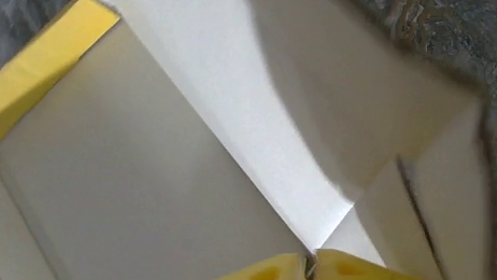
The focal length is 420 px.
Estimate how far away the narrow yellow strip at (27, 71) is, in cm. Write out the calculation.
Actual span ≈ 2.9 cm
Opposite edges: (13, 58), (47, 91)
Span in pixels = √((47 − 13)² + (91 − 58)²) = 47 px
Depth = focal length × actual span ÷ span in pixels = 420 × 2.9 ÷ 47 = 25.9 cm
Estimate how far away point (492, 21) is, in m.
0.212
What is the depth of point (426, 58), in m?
0.217
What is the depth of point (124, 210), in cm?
24.7
